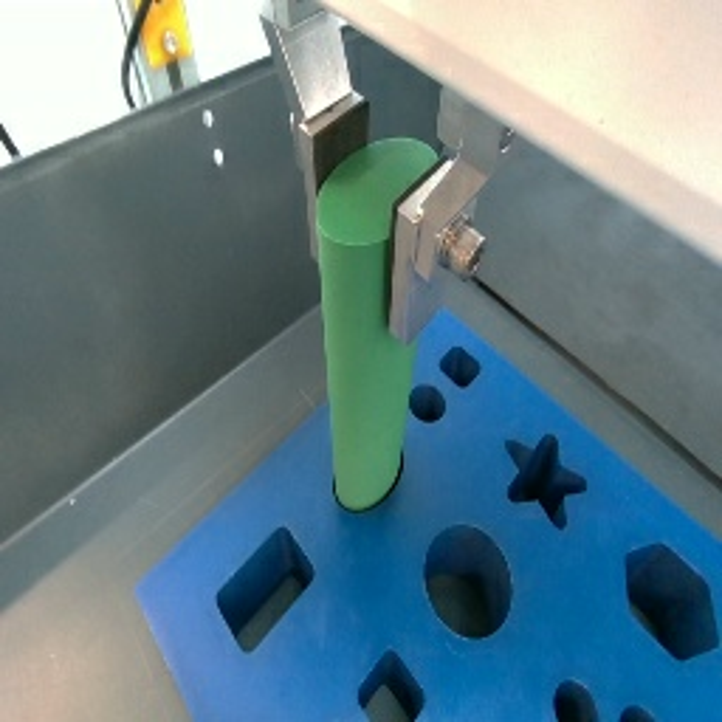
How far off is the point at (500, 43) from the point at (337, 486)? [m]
around 0.183 metres
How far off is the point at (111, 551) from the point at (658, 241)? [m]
around 0.410 metres
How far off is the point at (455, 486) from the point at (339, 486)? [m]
around 0.066 metres
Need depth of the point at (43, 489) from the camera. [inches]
around 11.1 inches
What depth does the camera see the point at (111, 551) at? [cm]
around 27.4 centimetres
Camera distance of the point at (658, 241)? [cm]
around 32.0 centimetres
